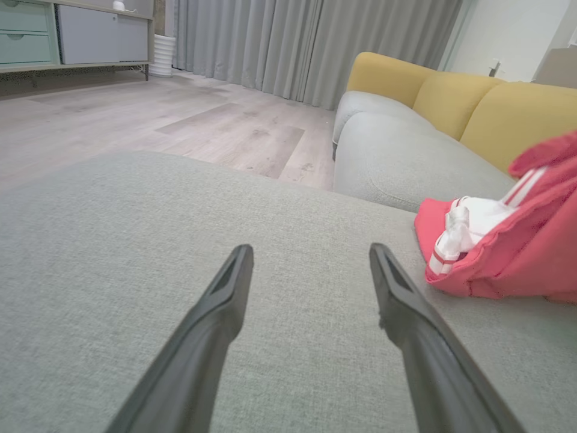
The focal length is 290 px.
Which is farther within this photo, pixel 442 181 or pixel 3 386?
pixel 442 181

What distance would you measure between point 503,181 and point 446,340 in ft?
3.05

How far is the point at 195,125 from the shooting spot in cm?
185.0

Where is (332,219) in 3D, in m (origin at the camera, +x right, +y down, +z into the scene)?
(0.054, 0.004, 0.353)

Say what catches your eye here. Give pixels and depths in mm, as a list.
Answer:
- garment (550, 240): 219 mm

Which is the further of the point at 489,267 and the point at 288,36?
the point at 288,36

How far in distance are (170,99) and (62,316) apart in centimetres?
241.4

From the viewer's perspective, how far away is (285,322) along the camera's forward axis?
0.687ft

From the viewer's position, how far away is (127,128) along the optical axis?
1.56 m

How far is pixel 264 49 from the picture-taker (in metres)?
3.40

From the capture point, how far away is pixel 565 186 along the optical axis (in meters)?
0.21

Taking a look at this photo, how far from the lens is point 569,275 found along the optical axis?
0.23 meters

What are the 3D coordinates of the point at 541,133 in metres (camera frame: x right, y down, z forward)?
(0.856, -0.283, 0.922)

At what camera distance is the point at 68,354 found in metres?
0.17

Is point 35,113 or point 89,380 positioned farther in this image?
point 35,113

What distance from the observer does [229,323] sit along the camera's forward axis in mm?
80

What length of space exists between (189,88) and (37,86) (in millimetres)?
1167

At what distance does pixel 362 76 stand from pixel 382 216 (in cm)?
256.0
